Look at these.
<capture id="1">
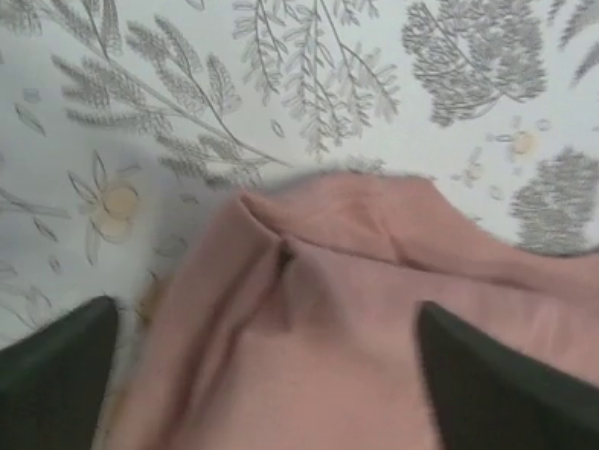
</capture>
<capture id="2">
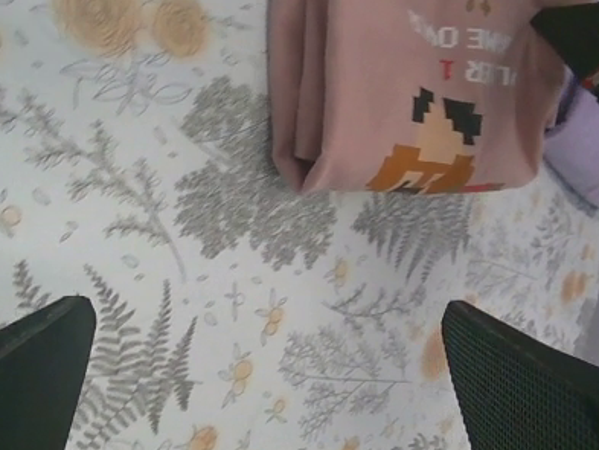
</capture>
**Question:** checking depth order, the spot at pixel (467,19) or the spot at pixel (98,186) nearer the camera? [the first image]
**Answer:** spot at pixel (98,186)

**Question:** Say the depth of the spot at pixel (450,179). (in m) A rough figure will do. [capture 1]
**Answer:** 0.23

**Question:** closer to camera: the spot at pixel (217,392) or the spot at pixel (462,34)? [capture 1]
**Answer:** spot at pixel (217,392)

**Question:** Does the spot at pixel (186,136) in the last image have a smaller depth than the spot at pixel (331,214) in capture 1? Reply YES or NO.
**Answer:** NO

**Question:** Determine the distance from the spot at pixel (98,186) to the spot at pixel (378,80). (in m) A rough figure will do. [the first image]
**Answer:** 0.10

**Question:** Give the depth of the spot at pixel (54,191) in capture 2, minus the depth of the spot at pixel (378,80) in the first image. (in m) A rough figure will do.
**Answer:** 0.03

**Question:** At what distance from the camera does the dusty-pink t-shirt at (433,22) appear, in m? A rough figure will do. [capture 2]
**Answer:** 0.35

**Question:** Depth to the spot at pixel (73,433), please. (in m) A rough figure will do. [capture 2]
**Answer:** 0.26

